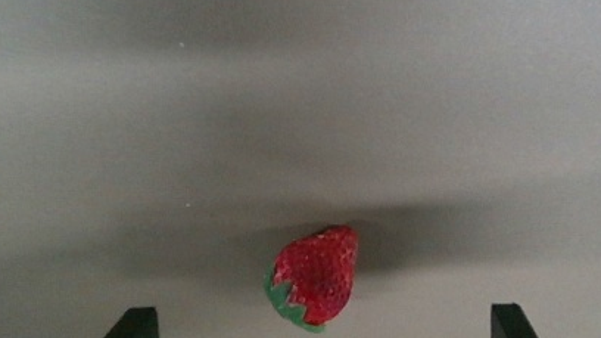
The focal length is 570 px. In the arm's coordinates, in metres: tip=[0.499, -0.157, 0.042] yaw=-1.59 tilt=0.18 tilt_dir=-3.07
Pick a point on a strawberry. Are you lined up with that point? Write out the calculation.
Strawberry: at (310, 279)
Spot straight below the gripper: (331, 225)
Offset right in the image ≈ -0.008 m
Offset up in the image ≈ -0.013 m
Image right, in the arm's axes = (cos(yaw), sin(yaw)) = (cos(-1.59), sin(-1.59)) = (-0.019, -1.000)
Image up, in the arm's axes = (-sin(yaw), cos(yaw)) = (1.000, -0.019)
Move = offset right * image right + offset up * image up = -0.008 * (-0.019, -1.000) + (-0.013) * (1.000, -0.019) = (-0.013, 0.008) m
Goal = tip + move = (0.499, -0.157) + (-0.013, 0.008) = (0.486, -0.149) m
Distance to move = sqrt((-0.013)^2 + 0.008^2) = 0.015 m
Lined up (within 0.02 m)? 0.015 < 0.02, so yes
